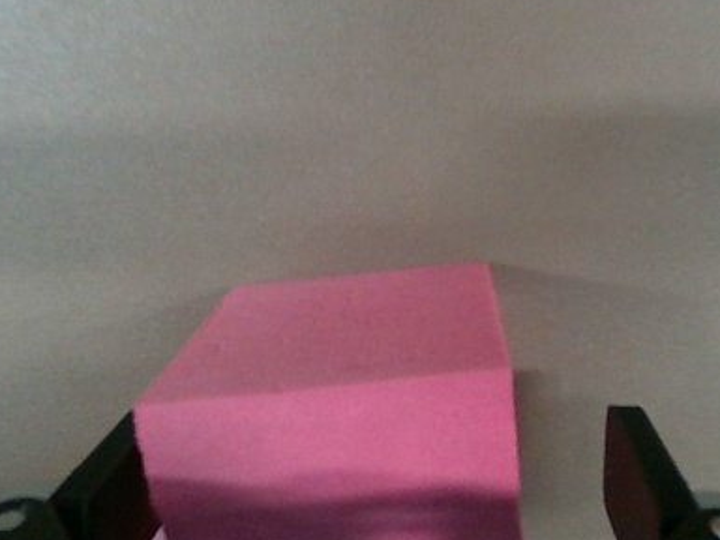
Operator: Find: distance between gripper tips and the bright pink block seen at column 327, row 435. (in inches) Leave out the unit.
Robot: 2.2
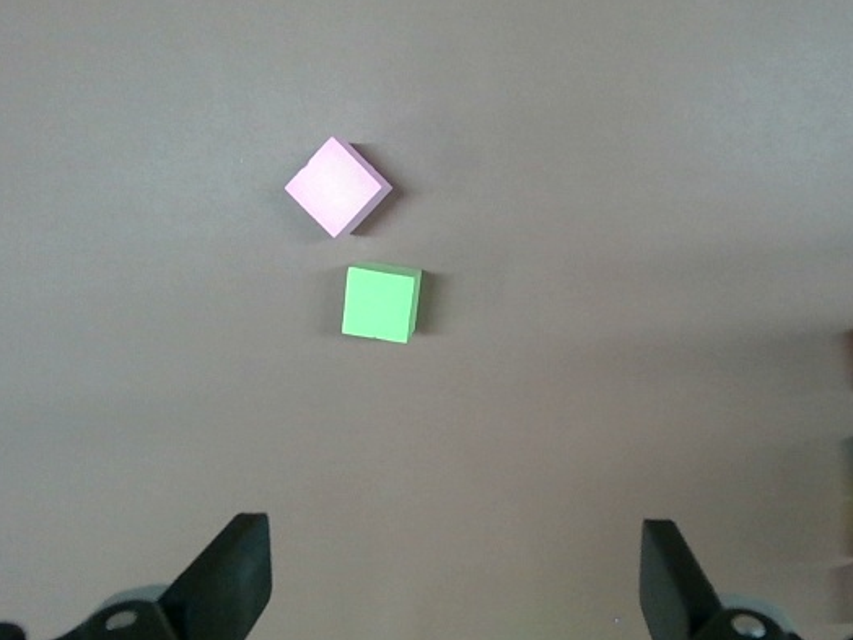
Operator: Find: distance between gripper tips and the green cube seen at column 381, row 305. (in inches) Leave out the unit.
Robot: 16.1
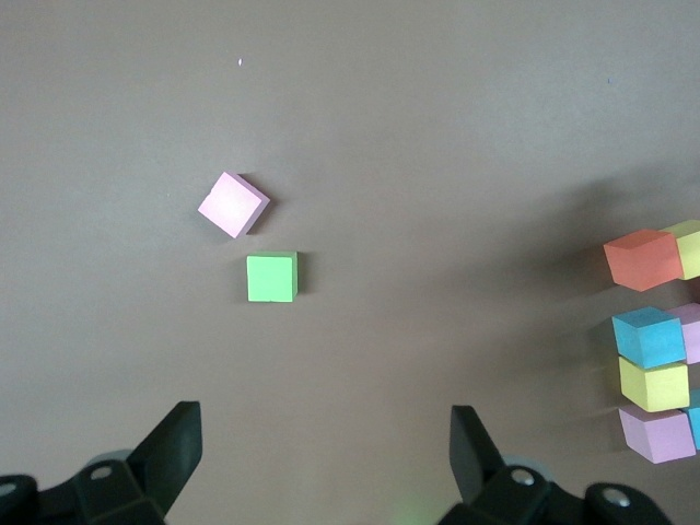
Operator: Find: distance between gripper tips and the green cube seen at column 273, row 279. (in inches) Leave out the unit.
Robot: 16.0
